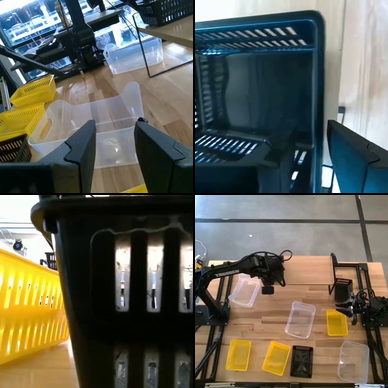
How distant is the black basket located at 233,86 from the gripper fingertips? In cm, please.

10.7 centimetres

